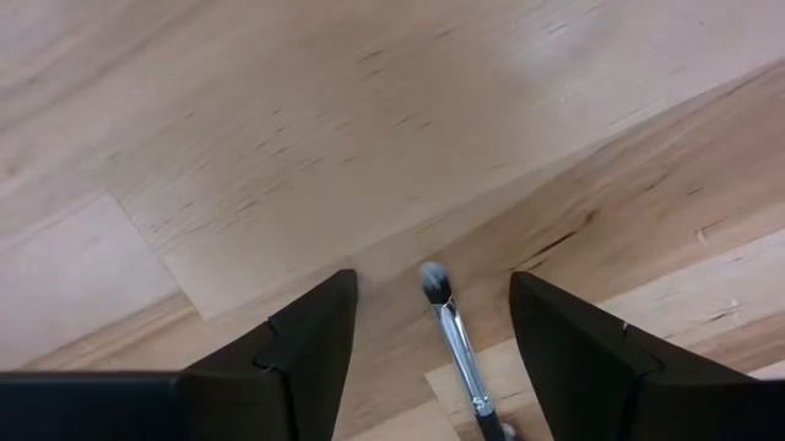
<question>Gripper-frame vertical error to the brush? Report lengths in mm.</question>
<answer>up 9</answer>
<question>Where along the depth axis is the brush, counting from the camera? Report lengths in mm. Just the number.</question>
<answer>100</answer>
